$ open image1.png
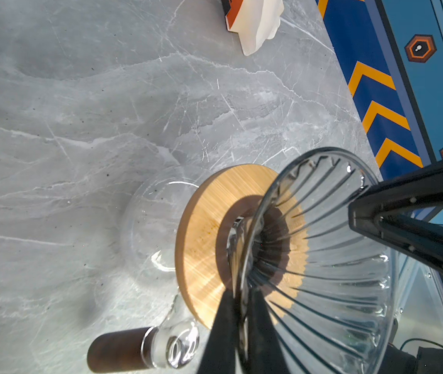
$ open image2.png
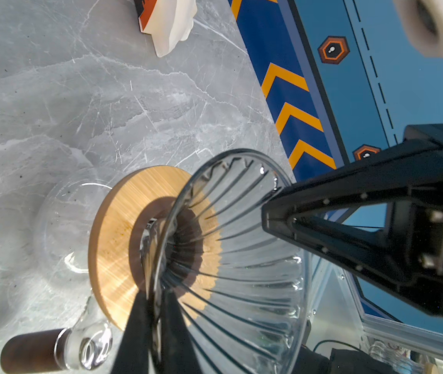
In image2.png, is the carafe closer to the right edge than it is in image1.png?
no
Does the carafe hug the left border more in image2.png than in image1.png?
yes
